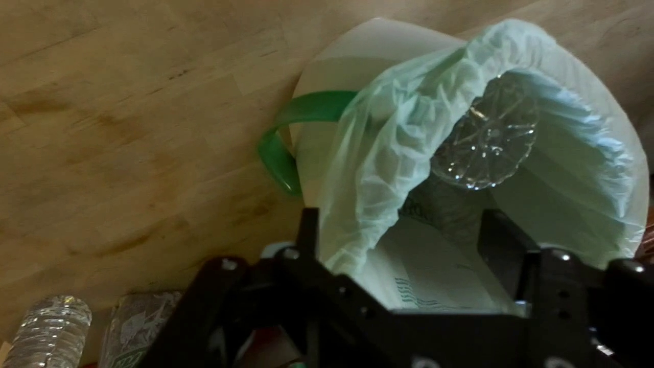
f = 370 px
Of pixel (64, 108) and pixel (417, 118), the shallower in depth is pixel (417, 118).
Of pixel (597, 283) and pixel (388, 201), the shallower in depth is pixel (597, 283).
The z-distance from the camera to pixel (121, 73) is 31.1 cm.
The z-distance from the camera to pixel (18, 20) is 27.3 cm.
